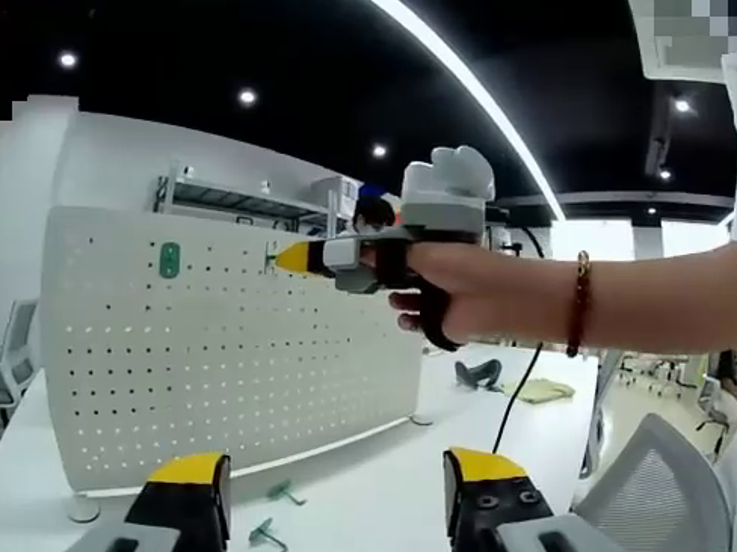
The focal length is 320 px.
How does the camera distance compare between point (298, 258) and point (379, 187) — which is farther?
point (379, 187)

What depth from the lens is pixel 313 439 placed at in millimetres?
493

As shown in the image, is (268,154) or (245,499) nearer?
(245,499)

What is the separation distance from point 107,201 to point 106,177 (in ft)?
0.730

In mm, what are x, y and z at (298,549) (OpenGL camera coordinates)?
(-67, -296, -245)

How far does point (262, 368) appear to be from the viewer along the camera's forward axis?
0.426 m

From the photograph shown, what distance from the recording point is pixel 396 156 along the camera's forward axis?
4.022 m

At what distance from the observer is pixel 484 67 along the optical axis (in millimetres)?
2287

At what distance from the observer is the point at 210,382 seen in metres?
0.367

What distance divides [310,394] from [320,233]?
3140 millimetres

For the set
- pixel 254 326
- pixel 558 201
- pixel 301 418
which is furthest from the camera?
pixel 558 201

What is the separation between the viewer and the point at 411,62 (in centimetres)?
231.6

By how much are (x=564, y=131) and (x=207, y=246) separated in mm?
4067

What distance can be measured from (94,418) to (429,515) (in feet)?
1.462

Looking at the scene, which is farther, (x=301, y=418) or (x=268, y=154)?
(x=268, y=154)

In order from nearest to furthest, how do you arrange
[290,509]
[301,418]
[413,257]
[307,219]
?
[413,257] < [290,509] < [301,418] < [307,219]

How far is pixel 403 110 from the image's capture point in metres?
3.065

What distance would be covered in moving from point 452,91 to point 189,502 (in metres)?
3.360

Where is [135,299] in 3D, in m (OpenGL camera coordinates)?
(-0.270, -0.022, -0.299)

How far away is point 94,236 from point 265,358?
0.289 m

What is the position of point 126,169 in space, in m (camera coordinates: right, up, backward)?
(-2.024, 0.986, -2.046)

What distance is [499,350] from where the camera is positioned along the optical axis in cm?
181.1

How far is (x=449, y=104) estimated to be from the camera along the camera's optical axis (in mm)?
2923
